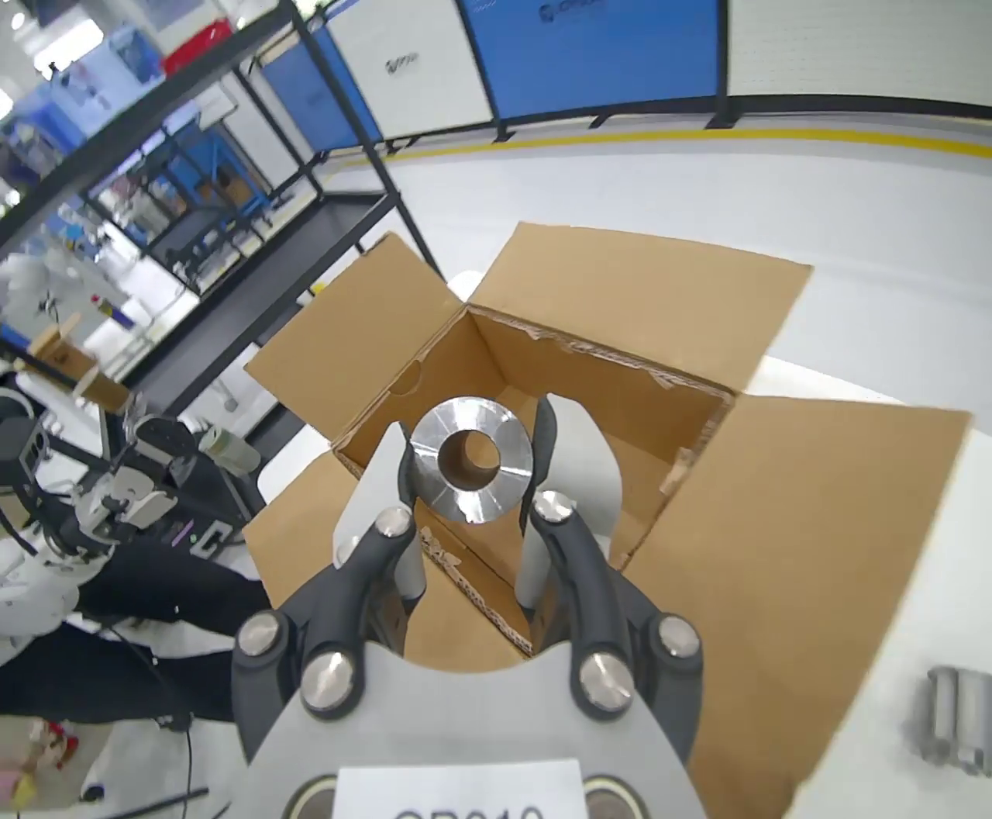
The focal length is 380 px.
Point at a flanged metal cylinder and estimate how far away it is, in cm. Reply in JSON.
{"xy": [490, 482], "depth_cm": 10.9}
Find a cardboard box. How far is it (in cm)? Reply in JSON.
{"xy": [773, 521], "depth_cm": 19.5}
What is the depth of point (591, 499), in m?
0.094
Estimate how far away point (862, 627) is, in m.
0.142
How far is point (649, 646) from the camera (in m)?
0.066
